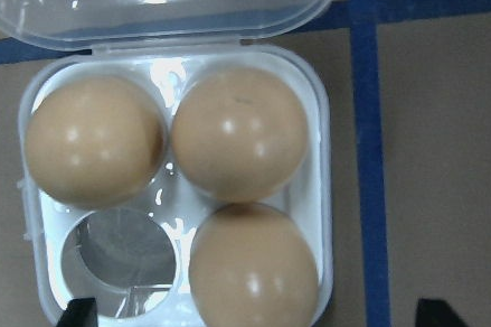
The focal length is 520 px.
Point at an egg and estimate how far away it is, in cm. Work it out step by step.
Position in the image: (252, 265)
Edges: (189, 279), (318, 279)
Size in the image = 318 − 189 = 129 px
True size ≈ 4.0 cm
Depth = focal length × true size ÷ size in the image = 520 × 4.0 ÷ 129 = 16.1 cm
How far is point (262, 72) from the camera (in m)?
0.163
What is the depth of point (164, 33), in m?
0.197
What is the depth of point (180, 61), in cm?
17.9
